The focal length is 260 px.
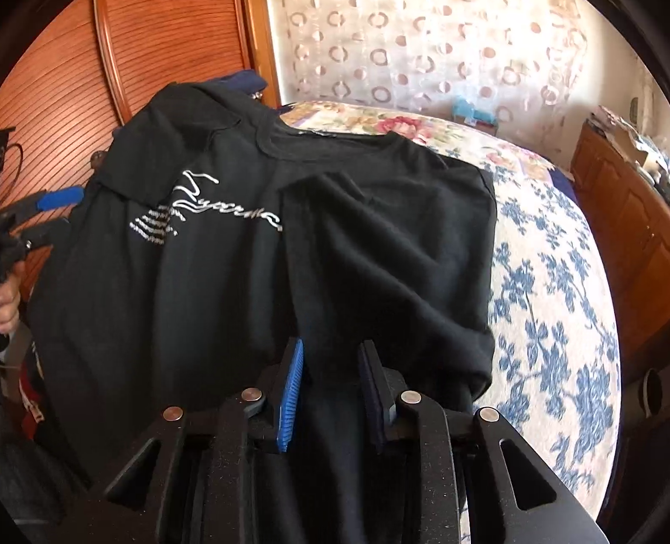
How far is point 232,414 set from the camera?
0.06 meters

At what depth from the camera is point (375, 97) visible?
1693 mm

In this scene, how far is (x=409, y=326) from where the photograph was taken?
4.92 inches

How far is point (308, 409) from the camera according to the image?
0.359 ft

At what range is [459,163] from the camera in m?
0.25

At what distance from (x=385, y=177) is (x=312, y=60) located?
83.23 inches

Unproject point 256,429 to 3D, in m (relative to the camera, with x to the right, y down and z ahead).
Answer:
(-0.022, 0.044, 0.062)

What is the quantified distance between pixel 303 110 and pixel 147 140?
3.544 feet

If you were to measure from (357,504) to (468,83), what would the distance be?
2086 mm

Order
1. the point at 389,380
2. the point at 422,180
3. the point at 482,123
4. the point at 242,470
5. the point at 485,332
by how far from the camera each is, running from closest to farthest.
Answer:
1. the point at 242,470
2. the point at 389,380
3. the point at 485,332
4. the point at 422,180
5. the point at 482,123

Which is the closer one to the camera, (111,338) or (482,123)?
(111,338)

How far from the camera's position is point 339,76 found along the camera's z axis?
5.417 ft

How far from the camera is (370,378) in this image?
0.09m

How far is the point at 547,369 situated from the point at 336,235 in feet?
0.57

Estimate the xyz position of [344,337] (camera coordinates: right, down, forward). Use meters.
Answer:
(0.005, 0.034, 0.135)

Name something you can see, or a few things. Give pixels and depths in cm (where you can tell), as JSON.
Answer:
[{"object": "wooden wardrobe", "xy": [165, 46]}, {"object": "floral sheet", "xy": [545, 268], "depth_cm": 16.7}]

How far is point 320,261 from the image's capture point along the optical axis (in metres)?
0.17
